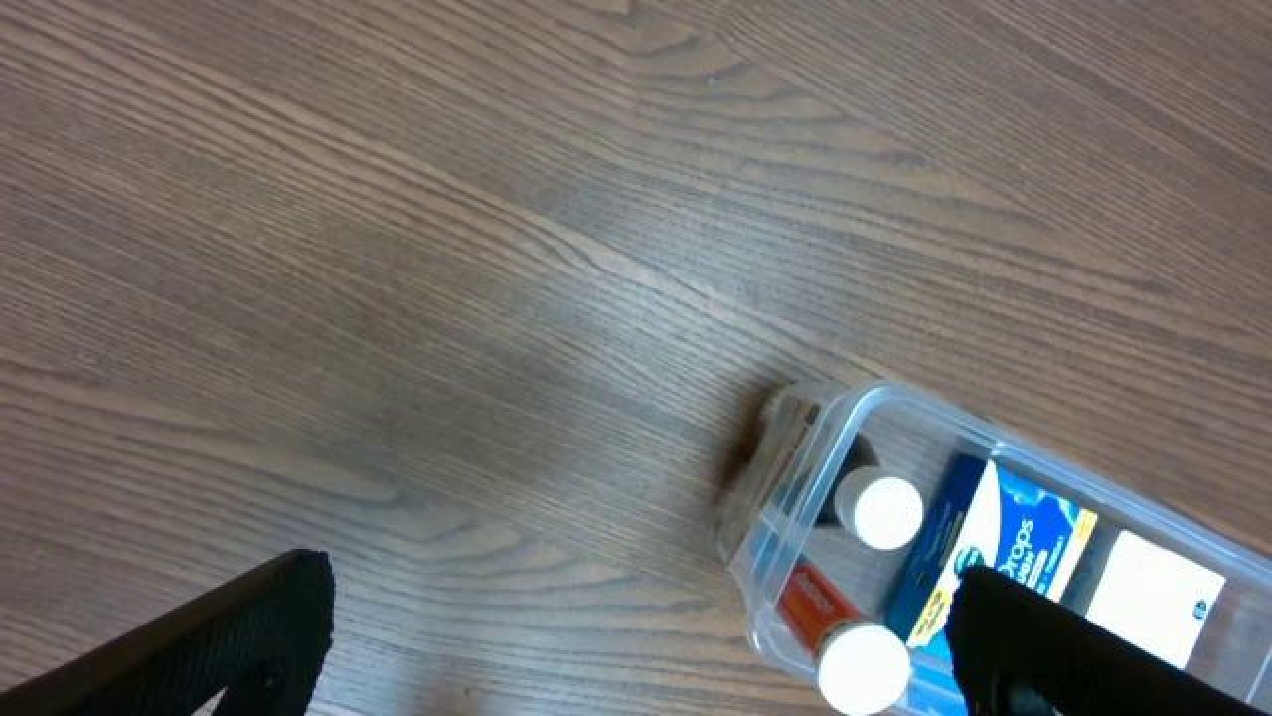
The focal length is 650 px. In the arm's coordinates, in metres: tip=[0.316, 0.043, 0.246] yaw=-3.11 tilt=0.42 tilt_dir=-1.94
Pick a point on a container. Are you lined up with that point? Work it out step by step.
Container: at (776, 534)
Where the gripper would land: (552, 390)
Error right in the picture: about 0.097 m
Error up in the picture: about -0.058 m
Picture right, in the arm's axes = (cos(yaw), sin(yaw)) = (cos(-3.11), sin(-3.11)) = (-1.000, -0.032)
Picture up, in the arm's axes = (-sin(yaw), cos(yaw)) = (0.032, -1.000)
Move = error right * picture right + error up * picture up = 0.097 * (-1.000, -0.032) + (-0.058) * (0.032, -1.000) = (-0.099, 0.055) m
Target = tip + move = (0.316, 0.043) + (-0.099, 0.055) = (0.217, 0.098) m
Length of the move = sqrt((-0.099)^2 + 0.055^2) = 0.113 m
Lined up (within 0.02 m)? 0.113 >= 0.02, so no
